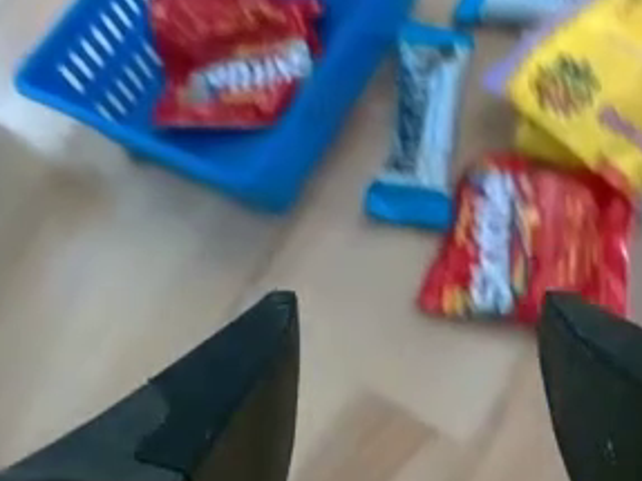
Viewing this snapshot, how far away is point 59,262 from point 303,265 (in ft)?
0.340

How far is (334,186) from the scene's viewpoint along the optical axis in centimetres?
29.4

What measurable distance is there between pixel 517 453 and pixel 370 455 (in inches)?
1.93

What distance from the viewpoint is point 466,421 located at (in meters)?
0.247

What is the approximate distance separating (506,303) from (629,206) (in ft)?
0.184

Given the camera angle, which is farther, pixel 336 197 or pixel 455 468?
pixel 336 197

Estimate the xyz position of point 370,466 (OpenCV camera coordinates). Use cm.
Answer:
(1.7, 7.6, 24.8)

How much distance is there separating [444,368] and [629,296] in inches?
2.76

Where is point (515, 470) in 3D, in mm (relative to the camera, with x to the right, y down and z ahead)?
(64, 75, 238)

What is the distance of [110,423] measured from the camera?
0.068 meters

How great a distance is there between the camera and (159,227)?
0.302m

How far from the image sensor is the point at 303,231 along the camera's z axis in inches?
11.35

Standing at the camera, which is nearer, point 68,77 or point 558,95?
point 558,95

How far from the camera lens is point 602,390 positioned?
0.273 feet

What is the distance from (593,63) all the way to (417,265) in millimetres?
99

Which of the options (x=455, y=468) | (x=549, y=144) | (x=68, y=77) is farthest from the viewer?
(x=68, y=77)

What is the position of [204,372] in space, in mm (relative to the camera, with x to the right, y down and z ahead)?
(-12, 14, 78)

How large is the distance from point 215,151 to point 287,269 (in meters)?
0.064

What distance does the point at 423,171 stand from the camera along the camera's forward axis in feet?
0.893

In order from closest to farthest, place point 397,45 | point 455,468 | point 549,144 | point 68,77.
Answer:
point 455,468 < point 549,144 < point 68,77 < point 397,45

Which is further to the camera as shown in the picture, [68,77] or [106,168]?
[106,168]

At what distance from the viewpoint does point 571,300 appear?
10.0 centimetres

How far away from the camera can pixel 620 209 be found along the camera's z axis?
0.249 meters
